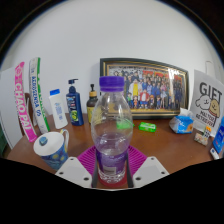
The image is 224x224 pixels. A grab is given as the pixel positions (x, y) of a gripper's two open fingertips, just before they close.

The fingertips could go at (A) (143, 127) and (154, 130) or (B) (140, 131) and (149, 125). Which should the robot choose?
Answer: B

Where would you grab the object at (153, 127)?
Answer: [[138, 126], [156, 129]]

